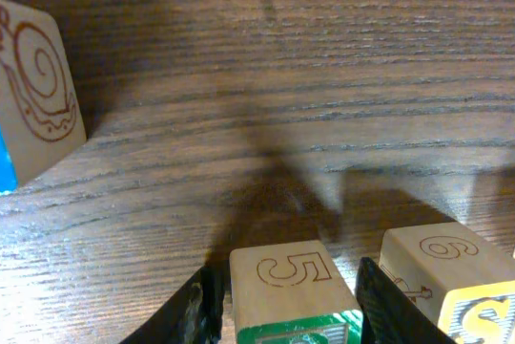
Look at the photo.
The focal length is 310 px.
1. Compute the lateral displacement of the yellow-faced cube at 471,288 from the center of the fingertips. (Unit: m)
Right by 0.052 m.
